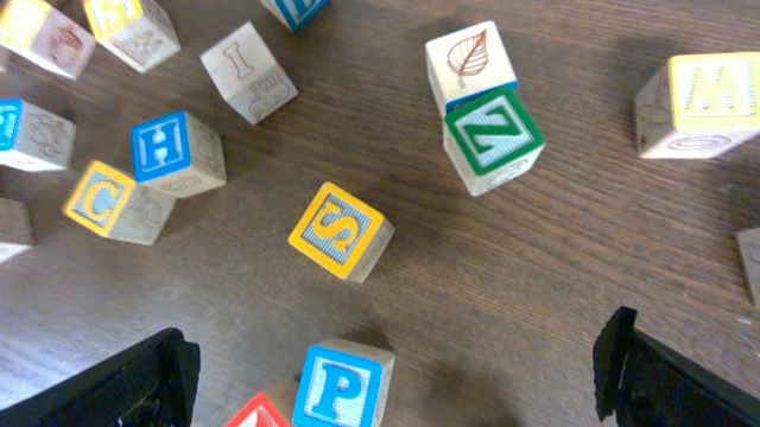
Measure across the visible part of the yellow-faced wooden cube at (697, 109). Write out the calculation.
Physical size ≈ 4.2 cm
Opposite edges: (697, 55), (697, 158)
Apparent size = 158 - 55 = 103 px
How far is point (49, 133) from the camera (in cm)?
22.1
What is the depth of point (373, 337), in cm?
17.5
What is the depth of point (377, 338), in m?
0.175
